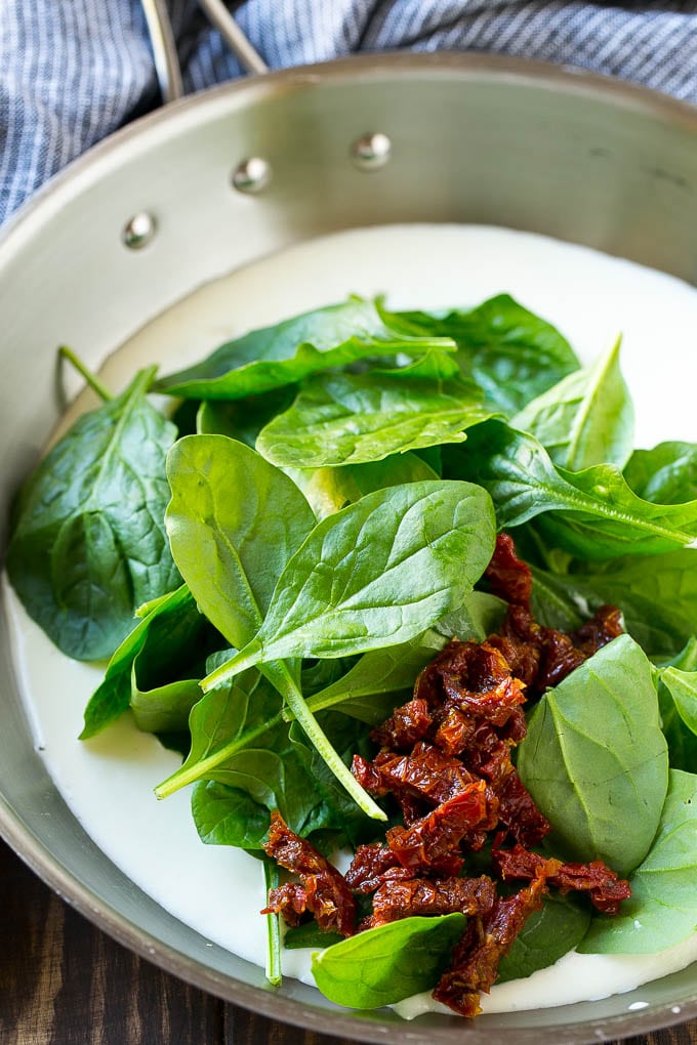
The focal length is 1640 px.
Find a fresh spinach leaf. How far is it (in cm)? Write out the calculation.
Pixel: (244, 555)
Edges: (197, 435), (378, 819)
Size in pixels = sqrt((378 - 197)**2 + (819 - 435)**2) = 425 px
Real size ~ 10.0 cm
Distance from the camera = focal length * real size / size in pixels = 1640 * 10.0 / 425 = 38.6 cm
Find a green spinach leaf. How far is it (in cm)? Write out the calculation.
Pixel: (296, 352)
Edges: (156, 385), (448, 337)
Size in pixels = sqrt((448 - 156)**2 + (385 - 337)**2) = 296 px
Real size ~ 8.4 cm
Distance from the camera = focal length * real size / size in pixels = 1640 * 8.4 / 296 = 46.5 cm
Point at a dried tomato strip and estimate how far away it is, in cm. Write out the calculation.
Pixel: (486, 950)
Edges: (447, 1005), (540, 877)
Size in pixels = sqrt((540 - 447)**2 + (1005 - 877)**2) = 158 px
Real size ~ 3.5 cm
Distance from the camera = focal length * real size / size in pixels = 1640 * 3.5 / 158 = 36.3 cm
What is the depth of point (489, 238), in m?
0.54
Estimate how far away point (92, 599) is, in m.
0.45
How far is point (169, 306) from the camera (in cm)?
53.3
